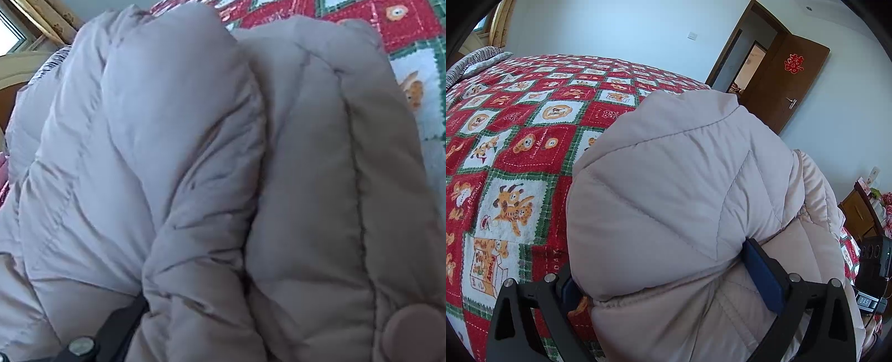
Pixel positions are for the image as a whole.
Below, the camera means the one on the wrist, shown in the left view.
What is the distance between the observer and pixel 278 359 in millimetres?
71

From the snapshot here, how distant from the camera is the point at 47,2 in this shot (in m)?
1.56

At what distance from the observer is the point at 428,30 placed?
0.554 feet

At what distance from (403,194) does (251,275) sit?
4.3 centimetres

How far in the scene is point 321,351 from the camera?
0.07 meters

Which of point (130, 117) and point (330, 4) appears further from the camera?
point (330, 4)

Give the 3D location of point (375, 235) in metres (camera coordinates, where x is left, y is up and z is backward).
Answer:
(-0.036, -0.013, -0.074)

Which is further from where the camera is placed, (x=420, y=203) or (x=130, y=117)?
(x=130, y=117)

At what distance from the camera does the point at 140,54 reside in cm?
9.7

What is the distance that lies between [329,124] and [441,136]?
75mm

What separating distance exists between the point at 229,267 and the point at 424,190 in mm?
54

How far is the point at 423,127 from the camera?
0.13 m

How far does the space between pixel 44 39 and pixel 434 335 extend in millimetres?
2136

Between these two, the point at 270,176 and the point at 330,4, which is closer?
the point at 270,176

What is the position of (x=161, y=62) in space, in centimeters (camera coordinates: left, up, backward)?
(1.9, 3.4, -9.4)

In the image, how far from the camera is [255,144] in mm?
90

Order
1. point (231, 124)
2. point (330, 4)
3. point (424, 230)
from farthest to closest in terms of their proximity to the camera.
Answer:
point (330, 4)
point (231, 124)
point (424, 230)

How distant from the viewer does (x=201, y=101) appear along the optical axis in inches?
3.64

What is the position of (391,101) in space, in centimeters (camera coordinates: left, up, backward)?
(-4.7, 2.3, -8.6)

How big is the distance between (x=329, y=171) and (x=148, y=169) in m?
0.05

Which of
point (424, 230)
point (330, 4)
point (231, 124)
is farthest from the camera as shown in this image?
point (330, 4)

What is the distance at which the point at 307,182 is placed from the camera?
84mm

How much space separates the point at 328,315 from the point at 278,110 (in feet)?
0.19
